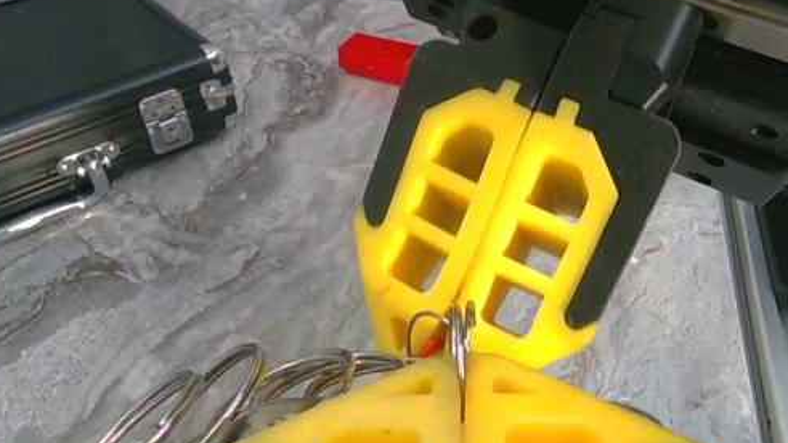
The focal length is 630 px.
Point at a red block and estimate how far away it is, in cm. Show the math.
Location: (368, 56)
Edge pixels: (370, 77), (379, 38)
Span in the image = sqrt((379 - 370)^2 + (77 - 38)^2) = 40 px
Physical span ≈ 3.5 cm
Distance = focal length * physical span / span in the image = 630 * 3.5 / 40 = 55.1 cm
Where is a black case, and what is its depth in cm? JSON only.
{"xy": [64, 89], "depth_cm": 38.2}
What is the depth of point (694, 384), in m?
0.30
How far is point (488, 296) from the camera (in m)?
0.12
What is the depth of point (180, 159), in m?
0.43
